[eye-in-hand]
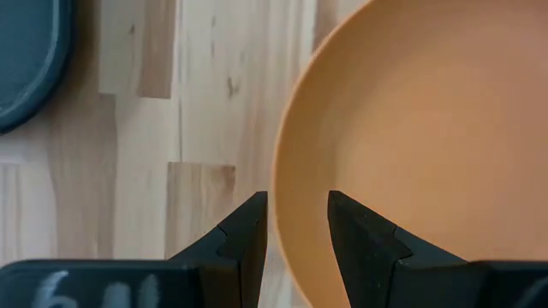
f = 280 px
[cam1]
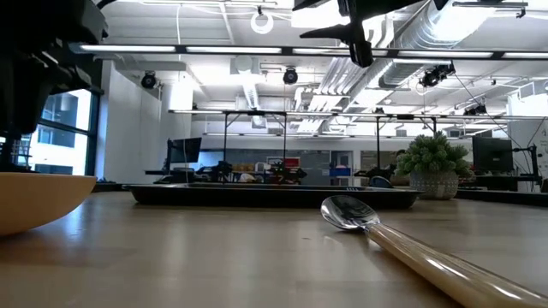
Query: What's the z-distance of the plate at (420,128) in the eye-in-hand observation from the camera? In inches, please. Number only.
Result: 7.6
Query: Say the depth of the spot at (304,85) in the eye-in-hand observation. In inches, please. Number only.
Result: 6.1
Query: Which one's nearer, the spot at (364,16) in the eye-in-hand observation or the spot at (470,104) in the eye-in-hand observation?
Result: spot at (364,16) in the eye-in-hand observation
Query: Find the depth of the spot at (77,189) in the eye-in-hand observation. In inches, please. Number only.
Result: 6.9
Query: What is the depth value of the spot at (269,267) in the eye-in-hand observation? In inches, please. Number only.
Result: 7.6
